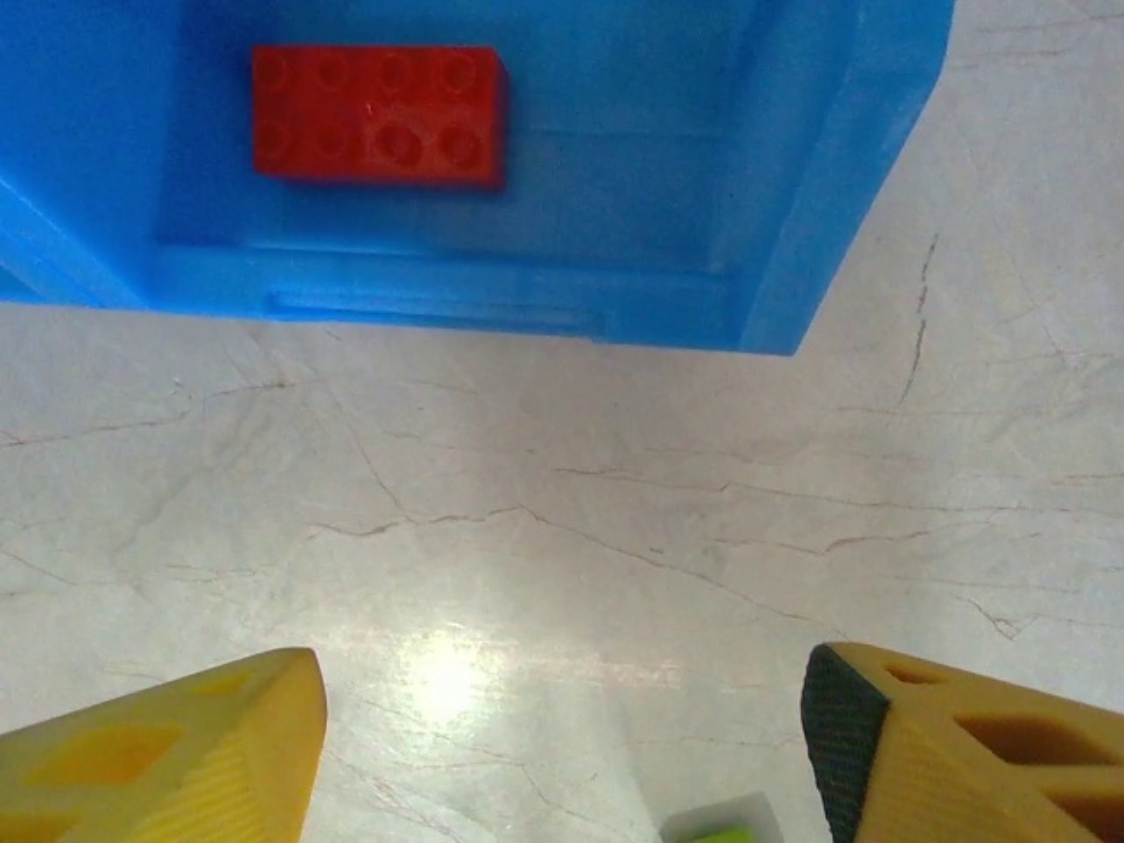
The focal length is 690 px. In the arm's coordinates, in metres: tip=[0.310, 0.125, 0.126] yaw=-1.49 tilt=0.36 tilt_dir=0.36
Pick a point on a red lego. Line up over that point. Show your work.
Red lego: at (373, 115)
Spot straight below the gripper: (602, 498)
Error right in the picture ≈ -0.056 m
Error up in the picture ≈ 0.104 m
Picture right, in the arm's axes = (cos(yaw), sin(yaw)) = (cos(-1.49), sin(-1.49)) = (0.081, -0.997)
Picture up, in the arm's axes = (-sin(yaw), cos(yaw)) = (0.997, 0.081)
Move = error right × picture right + error up × picture up = -0.056 × (0.081, -0.997) + 0.104 × (0.997, 0.081) = (0.099, 0.064) m
Target = tip + move = (0.310, 0.125) + (0.099, 0.064) = (0.409, 0.189) m
Length of the move = √(0.099² + 0.064²) = 0.118 m
Lined up before the move (within 0.02 m)? 0.118 ≥ 0.02, so no
